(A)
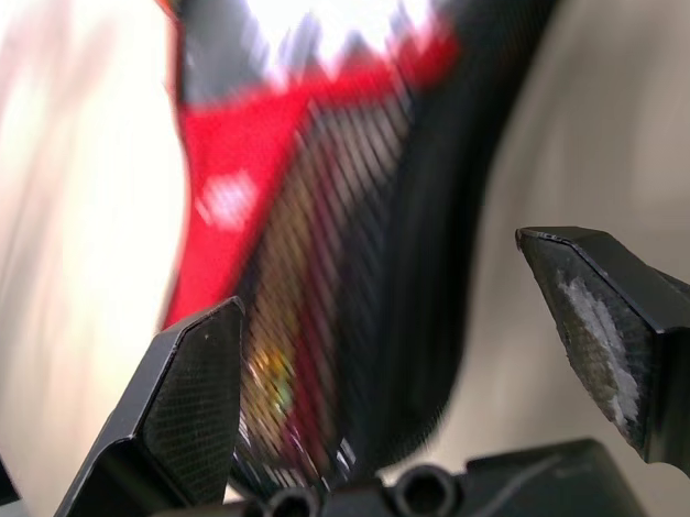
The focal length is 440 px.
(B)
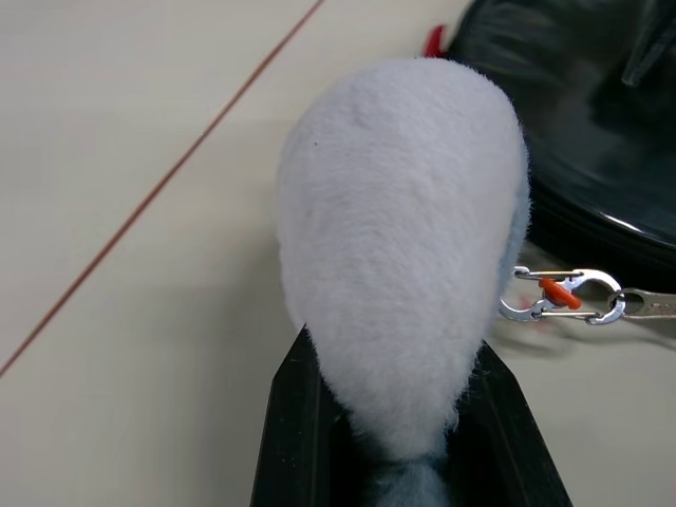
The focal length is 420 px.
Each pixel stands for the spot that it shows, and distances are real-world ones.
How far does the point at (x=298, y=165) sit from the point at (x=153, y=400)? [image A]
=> 6.9 centimeters
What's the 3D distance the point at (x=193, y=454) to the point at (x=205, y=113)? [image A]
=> 11.7 centimeters
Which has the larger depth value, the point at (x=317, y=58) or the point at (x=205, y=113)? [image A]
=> The point at (x=205, y=113)
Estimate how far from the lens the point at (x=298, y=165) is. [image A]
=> 11.5 centimeters
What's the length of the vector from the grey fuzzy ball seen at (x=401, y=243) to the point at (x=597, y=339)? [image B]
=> 8.8 centimeters
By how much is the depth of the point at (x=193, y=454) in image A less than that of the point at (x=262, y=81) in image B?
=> 11.0 centimeters
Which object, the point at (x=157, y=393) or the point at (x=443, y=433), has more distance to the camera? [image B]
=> The point at (x=157, y=393)
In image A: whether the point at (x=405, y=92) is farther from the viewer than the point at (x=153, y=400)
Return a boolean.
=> True
